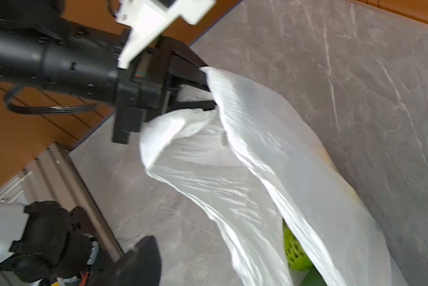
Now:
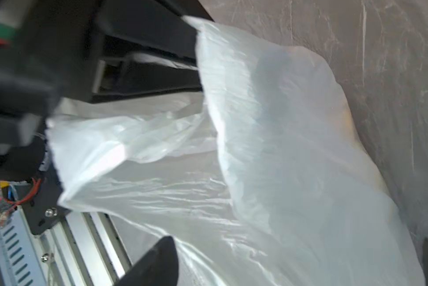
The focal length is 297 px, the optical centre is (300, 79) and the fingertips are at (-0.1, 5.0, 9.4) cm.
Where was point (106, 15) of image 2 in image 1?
[171, 67]
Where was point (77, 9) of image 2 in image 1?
[161, 67]
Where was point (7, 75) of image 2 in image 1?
[146, 87]
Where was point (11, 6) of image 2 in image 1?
[141, 68]
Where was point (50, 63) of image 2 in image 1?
[157, 82]
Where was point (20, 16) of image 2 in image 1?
[144, 70]
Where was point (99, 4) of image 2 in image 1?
[168, 64]
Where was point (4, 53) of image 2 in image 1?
[144, 80]
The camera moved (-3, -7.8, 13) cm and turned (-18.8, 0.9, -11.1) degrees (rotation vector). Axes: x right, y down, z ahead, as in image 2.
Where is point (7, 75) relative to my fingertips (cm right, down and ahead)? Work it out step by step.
In image 1: (146, 87)
Lens distortion: small
Without the rotation = (146, 87) rotated by (18.8, -0.9, 11.1) degrees = (141, -47)
Disparity in x = 141 - 7 = 134 px
Pixels from centre = 141 - 300 = -159 px
Depth = (focal length * move right - pixels from centre * move ahead) / disparity = (297 * (-3) - (-159) * 13) / 134 = (-891 - (-2067)) / 134 = 1176 / 134 = 8.8 cm
Right of the camera = (x - centre x) * depth / focal length = (7 - 300) * 8.8 / 297 = -8.7 cm
Down from the camera = (y - centre y) * depth / focal length = (75 - 79) * 8.8 / 297 = -0.1 cm
From the fingertips = (right, down, depth) - fingertips = (-8.7, -0.1, 8.8) - (-0.1, 5.0, 9.4) = (-8.6, -5.1, -0.6) cm
Between the fingers? no
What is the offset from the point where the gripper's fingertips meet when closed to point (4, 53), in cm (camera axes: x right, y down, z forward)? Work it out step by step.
In image 1: (144, 80)
Lens distortion: small
Without the rotation = (144, 80) rotated by (18.8, -0.9, 11.1) degrees = (139, -55)
Disparity in x = 139 - 4 = 135 px
Pixels from centre = 139 - 300 = -161 px
Depth = (focal length * move right - pixels from centre * move ahead) / disparity = (297 * (-3) - (-161) * 13) / 135 = (-891 - (-2093)) / 135 = 1202 / 135 = 8.9 cm
Right of the camera = (x - centre x) * depth / focal length = (4 - 300) * 8.9 / 297 = -8.9 cm
Down from the camera = (y - centre y) * depth / focal length = (53 - 79) * 8.9 / 297 = -0.8 cm
From the fingertips = (right, down, depth) - fingertips = (-8.9, -0.8, 8.9) - (-0.1, 5.0, 9.4) = (-8.8, -5.8, -0.5) cm
Between the fingers? no
